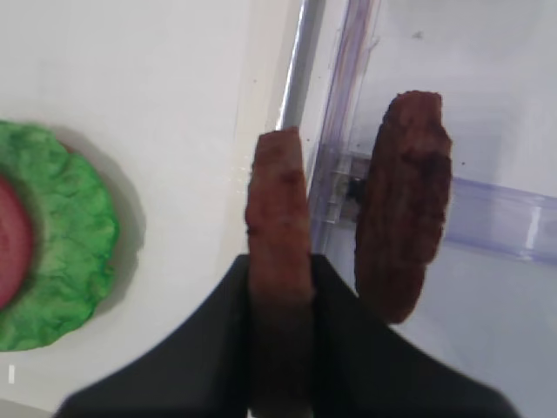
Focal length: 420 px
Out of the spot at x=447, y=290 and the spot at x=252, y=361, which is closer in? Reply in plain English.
The closer one is the spot at x=252, y=361.
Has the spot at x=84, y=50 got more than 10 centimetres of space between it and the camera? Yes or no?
Yes.
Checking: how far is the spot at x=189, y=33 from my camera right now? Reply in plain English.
About 21.8 centimetres.
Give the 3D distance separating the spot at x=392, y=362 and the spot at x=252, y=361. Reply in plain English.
Best guess: 3.6 centimetres.
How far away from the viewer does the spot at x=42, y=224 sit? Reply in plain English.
About 21.5 centimetres.
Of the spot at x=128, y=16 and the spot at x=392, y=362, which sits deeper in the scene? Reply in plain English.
It's the spot at x=128, y=16.
